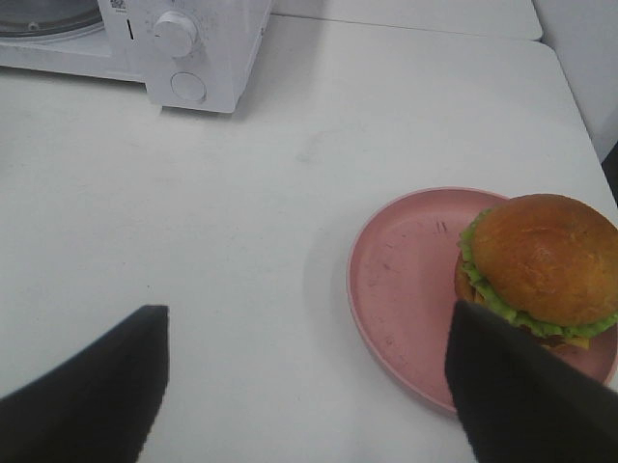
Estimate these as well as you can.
The distance from the camera to the burger at (540,265) is 319 mm.
The camera's distance to the pink plate at (405,279) comes out to 410 mm.
Point (78,366) and point (7,181) differ in depth, and the closer of them is point (78,366).
The camera is separated from point (452,40) by 666 mm.
